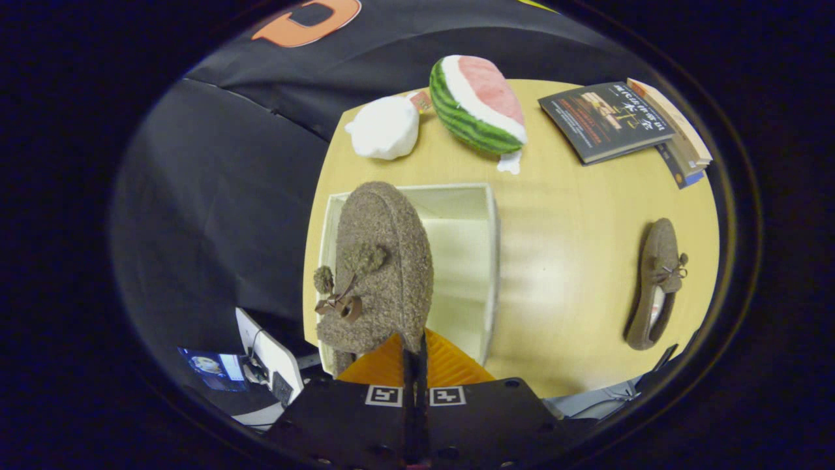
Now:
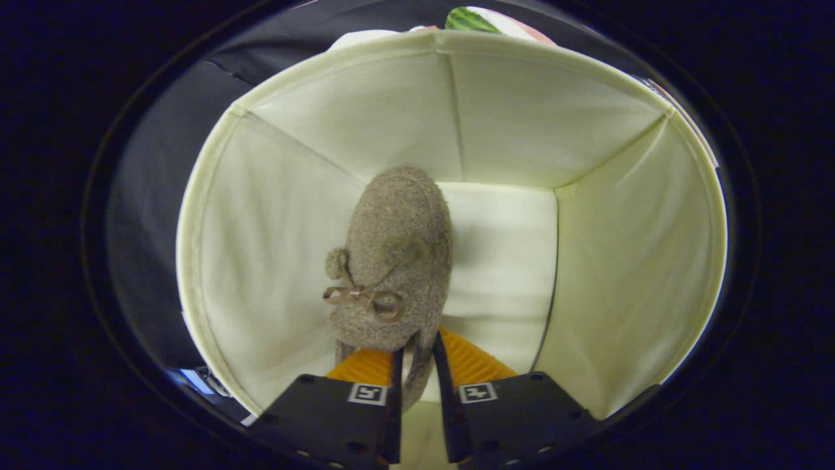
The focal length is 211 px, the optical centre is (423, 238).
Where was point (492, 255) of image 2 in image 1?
[457, 259]
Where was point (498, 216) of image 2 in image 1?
[462, 237]
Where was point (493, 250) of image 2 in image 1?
[458, 256]
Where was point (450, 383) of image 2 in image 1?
on the gripper
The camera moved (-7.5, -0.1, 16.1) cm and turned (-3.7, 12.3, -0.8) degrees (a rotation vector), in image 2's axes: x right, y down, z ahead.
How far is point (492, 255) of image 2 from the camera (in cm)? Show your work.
In image 1: (457, 259)
Lens distortion: small
Corrected for the turn = (457, 259) rotated by (3.7, -12.3, 0.8) degrees = (411, 245)
Parallax in x = 411 − 492 = -81 px
Pixels from centre = 411 − 423 = -12 px
Depth = (focal length × move right − pixels from centre × move ahead) ÷ parallax = (211 × (-7.5) − (-12) × 16.1) ÷ (-81) = (-1582.5 − (-193.2)) ÷ (-81) = -1389.3 ÷ (-81) = 17.2 cm
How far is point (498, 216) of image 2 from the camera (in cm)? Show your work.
In image 1: (462, 237)
Lens distortion: small
Corrected for the turn = (462, 237) rotated by (3.7, -12.3, 0.8) degrees = (416, 224)
Parallax in x = 416 − 498 = -82 px
Pixels from centre = 416 − 423 = -7 px
Depth = (focal length × move right − pixels from centre × move ahead) ÷ parallax = (211 × (-7.5) − (-7) × 16.1) ÷ (-82) = (-1582.5 − (-112.7)) ÷ (-82) = -1469.8 ÷ (-82) = 17.9 cm
